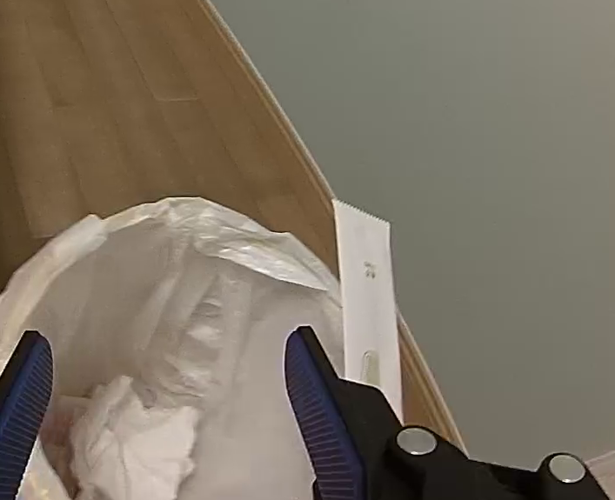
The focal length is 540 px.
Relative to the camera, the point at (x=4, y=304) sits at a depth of 0.261 m.
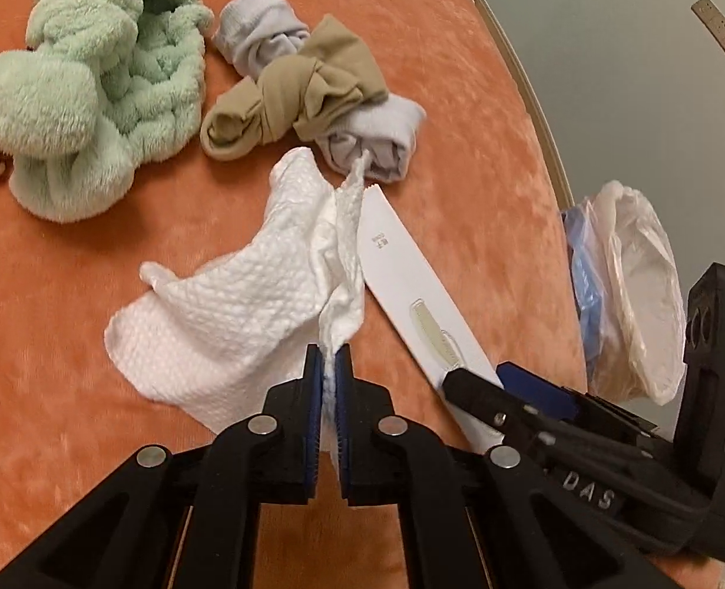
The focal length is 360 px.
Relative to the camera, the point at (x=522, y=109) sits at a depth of 0.328 m.
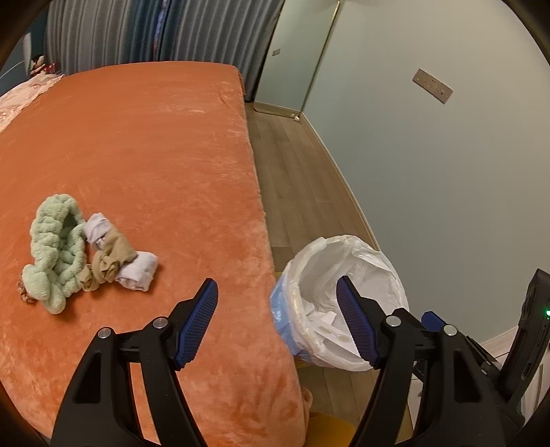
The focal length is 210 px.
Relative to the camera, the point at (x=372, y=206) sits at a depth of 1.157 m.
